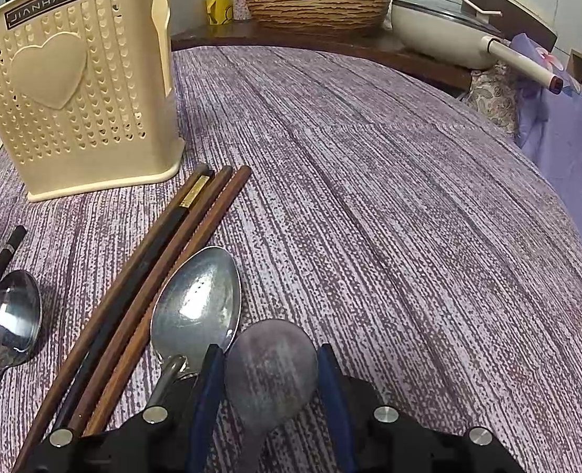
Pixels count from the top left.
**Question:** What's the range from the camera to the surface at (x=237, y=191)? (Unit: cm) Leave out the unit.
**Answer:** 20.1

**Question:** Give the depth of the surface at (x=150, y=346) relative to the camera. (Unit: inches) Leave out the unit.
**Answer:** 4.9

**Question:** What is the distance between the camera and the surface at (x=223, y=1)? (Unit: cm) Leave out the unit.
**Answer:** 83.4

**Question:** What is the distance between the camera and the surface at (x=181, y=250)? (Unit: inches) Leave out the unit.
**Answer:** 6.4

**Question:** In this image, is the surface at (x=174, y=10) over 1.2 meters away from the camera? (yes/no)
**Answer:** no

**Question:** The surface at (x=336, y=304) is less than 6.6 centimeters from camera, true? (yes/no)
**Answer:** no

